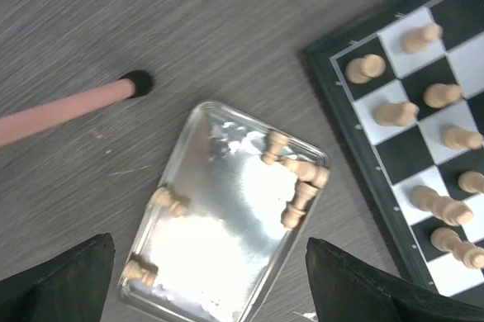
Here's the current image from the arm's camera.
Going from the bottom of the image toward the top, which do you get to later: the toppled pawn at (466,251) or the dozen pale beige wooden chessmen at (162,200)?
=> The dozen pale beige wooden chessmen
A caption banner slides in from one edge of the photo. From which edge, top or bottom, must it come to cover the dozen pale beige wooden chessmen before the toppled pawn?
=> Top
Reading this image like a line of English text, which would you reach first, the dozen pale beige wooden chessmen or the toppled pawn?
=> The dozen pale beige wooden chessmen
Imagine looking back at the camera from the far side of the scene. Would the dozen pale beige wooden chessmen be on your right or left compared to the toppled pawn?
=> Right
